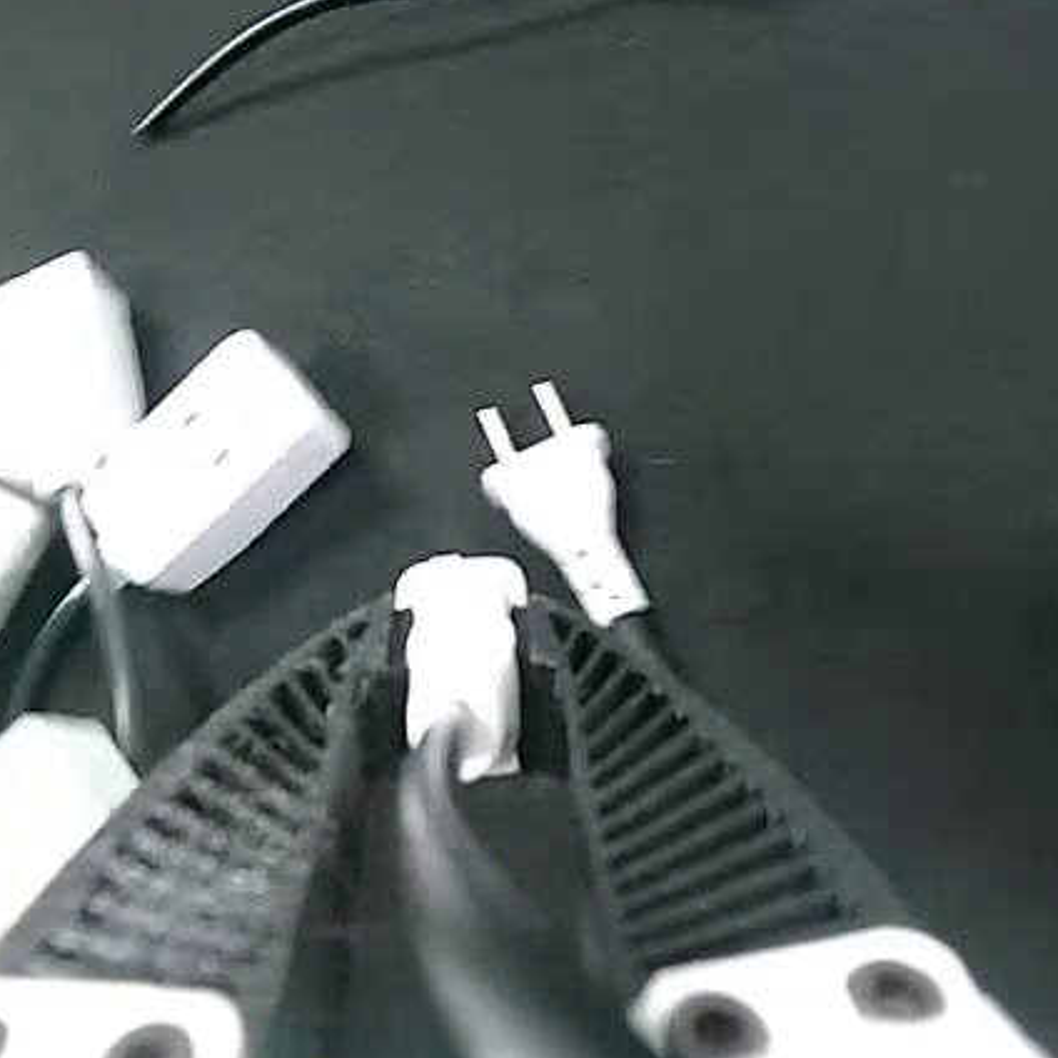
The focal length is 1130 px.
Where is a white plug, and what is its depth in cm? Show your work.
Position in the image: (240, 437)
Opposite edges: (112, 567), (301, 378)
Size in the image = sqrt((301 - 112)^2 + (567 - 378)^2) = 267 px
True size: about 5.2 cm
Distance from the camera = focal length * true size / size in the image = 1130 * 5.2 / 267 = 22.0 cm
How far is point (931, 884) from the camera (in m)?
0.188
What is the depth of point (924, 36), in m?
0.250
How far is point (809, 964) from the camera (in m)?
0.078
